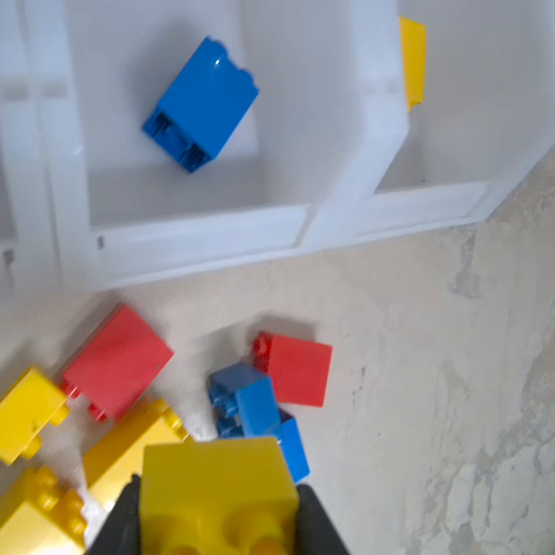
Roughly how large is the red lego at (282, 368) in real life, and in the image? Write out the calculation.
Real size: about 4.2 cm
Endpoints: (254, 364), (328, 376)
Apparent size = sqrt((328 - 254)^2 + (376 - 364)^2) = 75 px
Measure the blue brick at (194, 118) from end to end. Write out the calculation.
Real size: about 4.8 cm
Endpoints: (169, 154), (234, 64)
Apparent size = sqrt((234 - 169)^2 + (154 - 64)^2) = 111 px
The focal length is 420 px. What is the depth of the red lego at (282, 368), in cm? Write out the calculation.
Distance from the camera = focal length * real size / apparent size = 420 * 4.2 / 75 = 23.5 cm
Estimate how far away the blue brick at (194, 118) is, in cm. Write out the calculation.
Distance from the camera = focal length * real size / apparent size = 420 * 4.8 / 111 = 18.2 cm
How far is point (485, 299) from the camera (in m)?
0.297
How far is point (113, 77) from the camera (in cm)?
19.1
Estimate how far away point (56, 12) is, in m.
0.112
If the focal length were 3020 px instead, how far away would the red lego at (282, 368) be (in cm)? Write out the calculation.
Distance from the camera = focal length * real size / apparent size = 3020 * 4.2 / 75 = 169.1 cm
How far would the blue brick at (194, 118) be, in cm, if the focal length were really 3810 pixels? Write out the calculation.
Distance from the camera = focal length * real size / apparent size = 3810 * 4.8 / 111 = 164.8 cm
